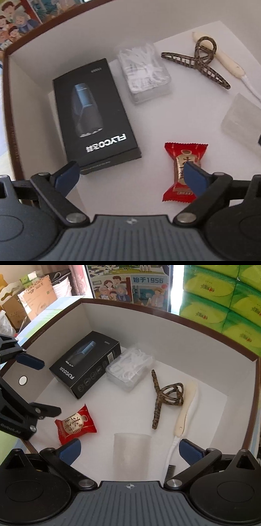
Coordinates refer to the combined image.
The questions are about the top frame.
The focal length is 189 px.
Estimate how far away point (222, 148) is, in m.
0.222
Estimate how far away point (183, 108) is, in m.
0.247
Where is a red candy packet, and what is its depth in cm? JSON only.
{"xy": [182, 156], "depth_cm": 20.1}
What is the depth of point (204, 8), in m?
0.257
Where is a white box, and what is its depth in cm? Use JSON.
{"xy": [8, 114], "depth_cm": 15.0}
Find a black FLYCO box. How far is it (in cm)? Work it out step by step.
Pixel: (95, 114)
Endpoints: (61, 130), (123, 107)
Size in the image = √((123 − 61)² + (130 − 107)²) = 66 px
Physical size ≈ 7.8 cm
Depth = focal length × physical size / size in the image = 189 × 7.8 / 66 = 22.3 cm
